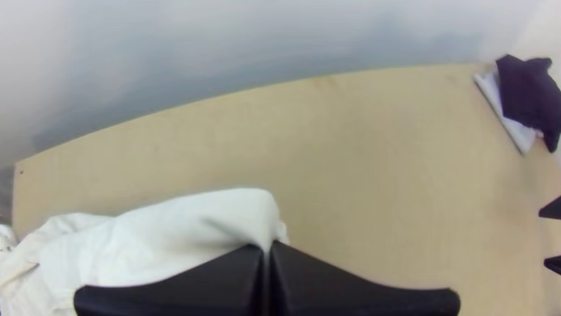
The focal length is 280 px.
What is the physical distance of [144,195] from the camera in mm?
350

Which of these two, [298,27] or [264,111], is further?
[298,27]

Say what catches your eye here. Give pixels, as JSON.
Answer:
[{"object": "white t-shirt", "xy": [199, 227]}]

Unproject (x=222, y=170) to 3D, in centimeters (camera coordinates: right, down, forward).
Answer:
(-7.9, 1.7, 37.6)

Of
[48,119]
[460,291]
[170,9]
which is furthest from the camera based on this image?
[48,119]

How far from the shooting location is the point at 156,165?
1.218 feet

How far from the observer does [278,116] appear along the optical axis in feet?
1.384

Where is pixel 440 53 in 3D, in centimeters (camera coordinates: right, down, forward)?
(48.1, -31.7, 69.4)

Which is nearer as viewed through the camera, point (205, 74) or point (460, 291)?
point (460, 291)

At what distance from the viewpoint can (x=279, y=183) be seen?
37.5 centimetres

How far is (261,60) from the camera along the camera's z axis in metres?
0.556

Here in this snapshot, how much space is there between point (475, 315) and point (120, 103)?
77.0 cm

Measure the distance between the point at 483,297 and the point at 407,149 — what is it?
11.15 inches

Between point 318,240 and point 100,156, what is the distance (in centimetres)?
34.8

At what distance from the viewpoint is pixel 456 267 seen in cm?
33.9

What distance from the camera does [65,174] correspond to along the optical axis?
35.0 cm

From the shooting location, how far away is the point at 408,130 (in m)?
0.435

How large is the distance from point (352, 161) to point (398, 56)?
442 millimetres
